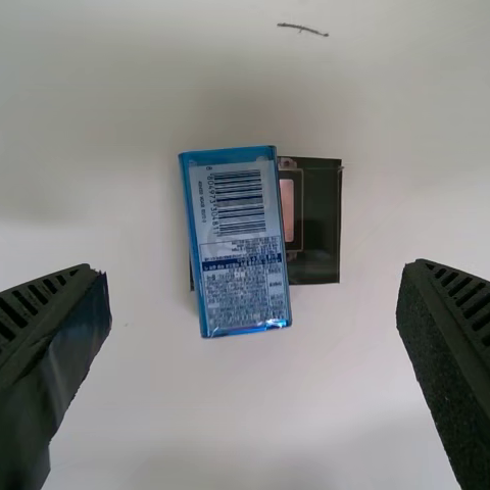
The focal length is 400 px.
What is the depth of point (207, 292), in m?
0.160
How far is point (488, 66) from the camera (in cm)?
19.0
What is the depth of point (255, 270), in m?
0.162
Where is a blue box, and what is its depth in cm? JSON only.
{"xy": [240, 245], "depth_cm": 16.0}
